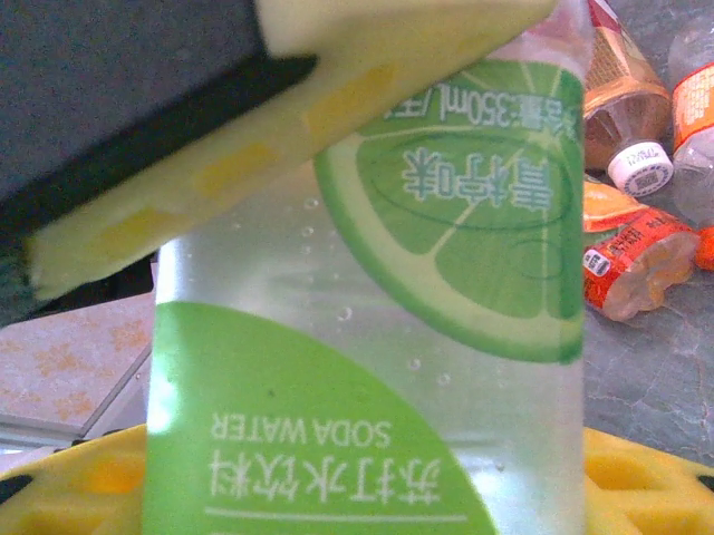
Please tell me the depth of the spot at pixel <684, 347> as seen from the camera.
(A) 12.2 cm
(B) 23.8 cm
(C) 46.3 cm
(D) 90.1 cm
(B) 23.8 cm
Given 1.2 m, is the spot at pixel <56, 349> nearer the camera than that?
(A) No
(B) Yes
(B) Yes
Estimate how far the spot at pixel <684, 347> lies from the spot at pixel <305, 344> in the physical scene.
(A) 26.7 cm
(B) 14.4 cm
(A) 26.7 cm
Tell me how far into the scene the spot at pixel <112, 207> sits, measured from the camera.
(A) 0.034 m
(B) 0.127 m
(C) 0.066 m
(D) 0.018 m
(A) 0.034 m
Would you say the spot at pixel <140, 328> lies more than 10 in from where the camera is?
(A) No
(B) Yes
(B) Yes
